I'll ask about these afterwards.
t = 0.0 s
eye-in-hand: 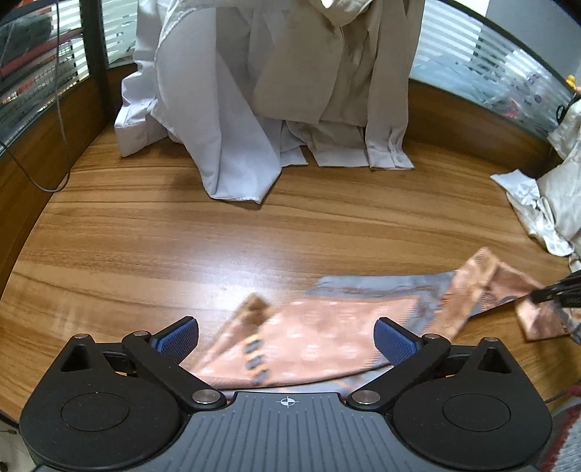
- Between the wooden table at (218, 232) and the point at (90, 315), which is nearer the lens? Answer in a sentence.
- That would be the point at (90, 315).
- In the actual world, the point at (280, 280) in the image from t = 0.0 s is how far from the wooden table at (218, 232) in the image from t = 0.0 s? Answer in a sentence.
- I'd say 9.6 cm.
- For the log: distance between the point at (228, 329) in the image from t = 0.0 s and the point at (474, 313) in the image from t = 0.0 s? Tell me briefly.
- About 28.6 cm, straight-line.
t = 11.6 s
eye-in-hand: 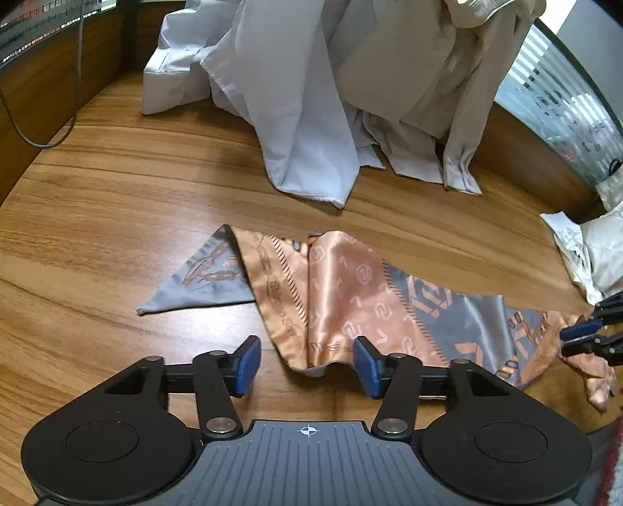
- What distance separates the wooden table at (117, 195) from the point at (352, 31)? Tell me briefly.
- Roughly 32.0 cm.
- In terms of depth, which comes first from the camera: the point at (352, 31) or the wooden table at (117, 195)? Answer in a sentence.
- The wooden table at (117, 195) is closer.
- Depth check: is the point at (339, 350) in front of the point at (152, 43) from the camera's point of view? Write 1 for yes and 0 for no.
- 1
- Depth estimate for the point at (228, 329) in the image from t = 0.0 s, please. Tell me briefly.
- About 24.8 cm.
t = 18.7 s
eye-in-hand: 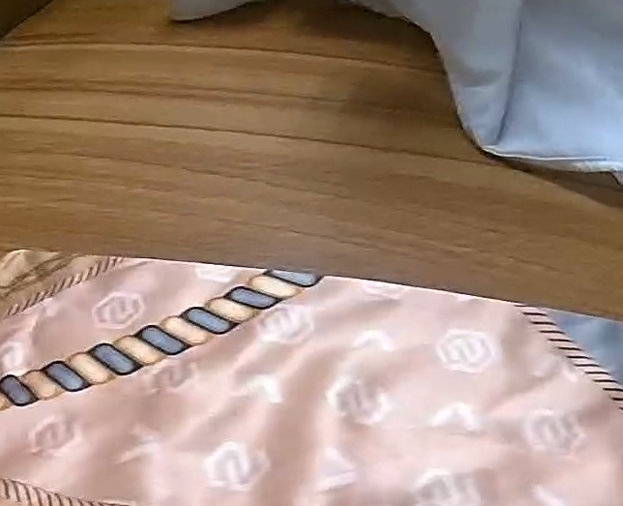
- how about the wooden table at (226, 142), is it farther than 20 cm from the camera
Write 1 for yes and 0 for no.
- 1
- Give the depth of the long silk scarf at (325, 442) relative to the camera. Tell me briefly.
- Somewhere near 18.8 cm.
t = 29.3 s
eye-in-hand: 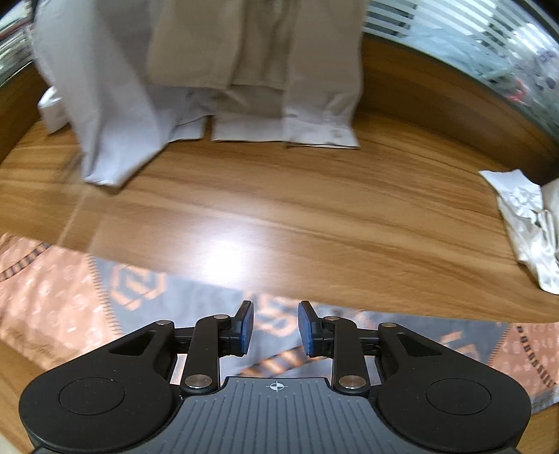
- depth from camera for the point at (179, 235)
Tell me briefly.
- Somewhere near 23.5 cm.
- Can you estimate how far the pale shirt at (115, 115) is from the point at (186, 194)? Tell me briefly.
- Looks like 15.6 cm.
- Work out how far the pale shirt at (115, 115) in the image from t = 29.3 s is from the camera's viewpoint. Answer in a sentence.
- I'd say 25.9 cm.
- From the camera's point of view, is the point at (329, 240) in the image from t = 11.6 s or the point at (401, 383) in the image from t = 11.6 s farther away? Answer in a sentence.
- The point at (329, 240) in the image from t = 11.6 s lies farther out.
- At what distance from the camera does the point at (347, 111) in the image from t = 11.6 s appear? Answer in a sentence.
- It's 34.1 cm away.
